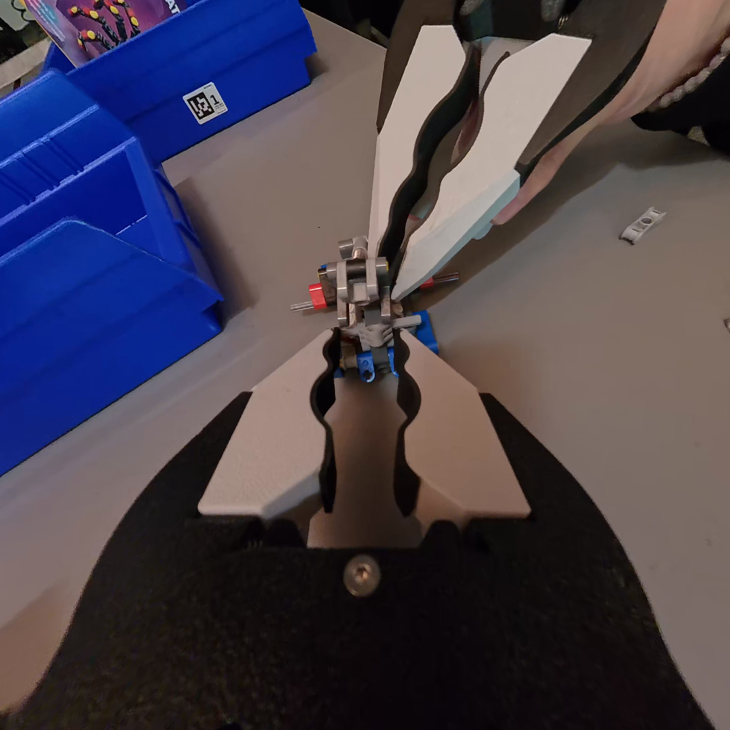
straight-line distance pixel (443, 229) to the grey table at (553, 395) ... 4 in
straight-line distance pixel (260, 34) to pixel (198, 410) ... 17 in
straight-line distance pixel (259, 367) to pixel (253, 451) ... 5 in
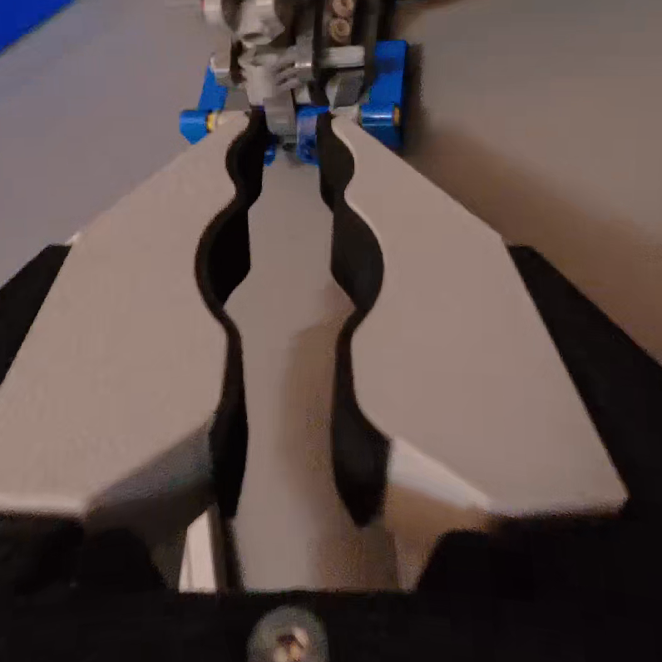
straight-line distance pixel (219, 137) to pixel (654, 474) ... 3 in
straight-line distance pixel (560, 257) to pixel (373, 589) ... 3 in
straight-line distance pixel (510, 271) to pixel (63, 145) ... 7 in
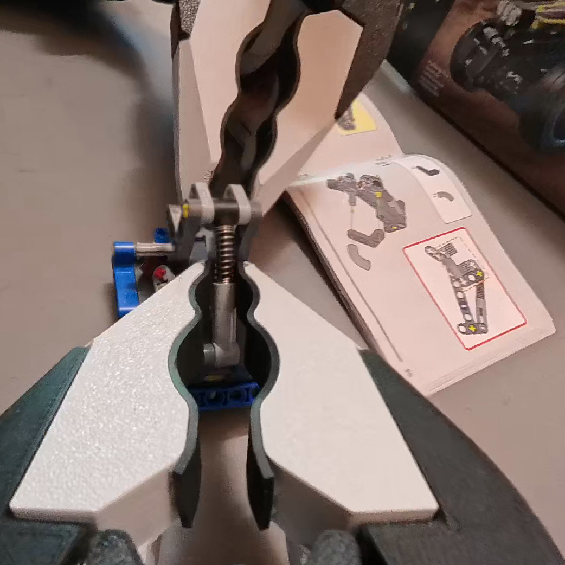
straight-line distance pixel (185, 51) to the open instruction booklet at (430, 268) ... 6 in
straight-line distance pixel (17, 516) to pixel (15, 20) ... 13 in
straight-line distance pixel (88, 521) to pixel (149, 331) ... 2 in
